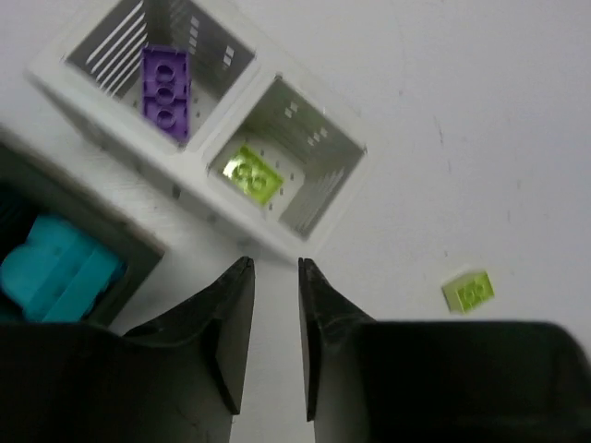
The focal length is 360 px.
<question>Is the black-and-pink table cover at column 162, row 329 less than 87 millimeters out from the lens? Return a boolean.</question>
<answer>The camera can't see the black-and-pink table cover from here.</answer>
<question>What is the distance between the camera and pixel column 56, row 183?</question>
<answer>185 millimeters</answer>
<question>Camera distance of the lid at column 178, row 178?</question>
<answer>I'd need a view that shows the lid, and this one doesn't.</answer>
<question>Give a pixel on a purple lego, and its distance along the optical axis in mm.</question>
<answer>column 164, row 88, 253 millimeters</answer>
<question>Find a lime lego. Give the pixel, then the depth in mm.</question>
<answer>column 251, row 176, 324 millimeters</answer>
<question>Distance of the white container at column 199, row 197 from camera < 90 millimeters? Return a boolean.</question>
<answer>false</answer>
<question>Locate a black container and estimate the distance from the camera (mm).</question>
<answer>column 102, row 217, 192 millimeters</answer>
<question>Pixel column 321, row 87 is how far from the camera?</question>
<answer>231 millimeters</answer>
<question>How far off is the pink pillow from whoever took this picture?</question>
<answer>This photo doesn't show any pink pillow.</answer>
